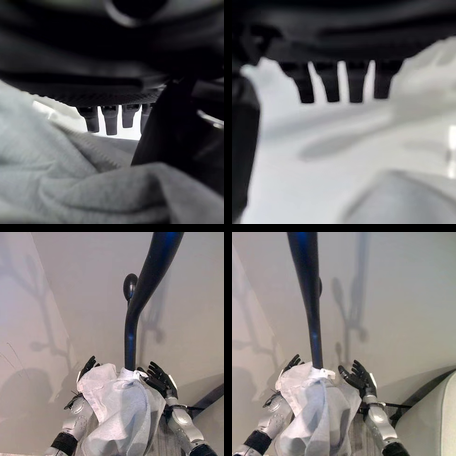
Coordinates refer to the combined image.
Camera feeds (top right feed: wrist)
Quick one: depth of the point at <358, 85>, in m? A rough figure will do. 0.13 meters
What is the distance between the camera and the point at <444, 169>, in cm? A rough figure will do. 38 centimeters
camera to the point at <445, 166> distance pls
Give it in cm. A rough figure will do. 38 centimeters
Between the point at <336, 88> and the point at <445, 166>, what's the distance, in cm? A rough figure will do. 34 centimeters
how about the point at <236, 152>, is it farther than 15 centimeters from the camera Nope
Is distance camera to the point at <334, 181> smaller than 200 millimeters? Nope
